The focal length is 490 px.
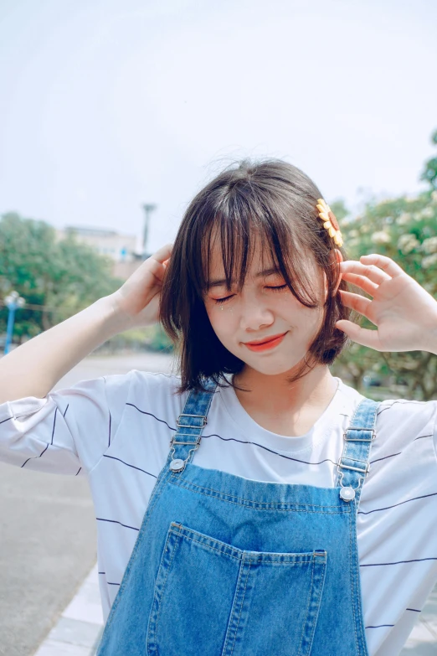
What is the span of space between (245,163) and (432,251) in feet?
11.1

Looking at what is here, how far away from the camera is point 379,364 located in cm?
527

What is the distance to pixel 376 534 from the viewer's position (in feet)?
2.46

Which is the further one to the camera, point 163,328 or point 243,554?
point 163,328

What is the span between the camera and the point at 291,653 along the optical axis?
70cm

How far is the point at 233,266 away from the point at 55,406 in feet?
1.31

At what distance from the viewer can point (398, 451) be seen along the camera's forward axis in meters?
0.79

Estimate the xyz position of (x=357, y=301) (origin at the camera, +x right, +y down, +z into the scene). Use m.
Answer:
(0.26, -0.05, 0.93)

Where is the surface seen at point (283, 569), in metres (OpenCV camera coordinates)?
(0.09, 0.35, 0.72)

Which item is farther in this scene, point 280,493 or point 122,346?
point 122,346

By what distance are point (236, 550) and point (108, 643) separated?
260 millimetres

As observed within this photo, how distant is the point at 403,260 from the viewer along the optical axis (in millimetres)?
4117

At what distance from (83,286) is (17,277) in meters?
1.47

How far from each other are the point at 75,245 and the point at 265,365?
23.4ft

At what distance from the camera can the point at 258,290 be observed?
0.79 metres

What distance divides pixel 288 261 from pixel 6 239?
449 centimetres

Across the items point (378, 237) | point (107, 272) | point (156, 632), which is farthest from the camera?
point (107, 272)

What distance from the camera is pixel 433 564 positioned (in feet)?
2.41

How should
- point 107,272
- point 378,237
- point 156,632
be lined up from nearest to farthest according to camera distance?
point 156,632
point 378,237
point 107,272

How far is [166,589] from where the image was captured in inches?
28.5

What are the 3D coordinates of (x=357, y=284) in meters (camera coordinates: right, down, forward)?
(0.26, -0.08, 0.92)

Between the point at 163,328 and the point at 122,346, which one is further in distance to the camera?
the point at 122,346

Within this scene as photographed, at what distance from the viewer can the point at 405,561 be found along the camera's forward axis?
28.9 inches
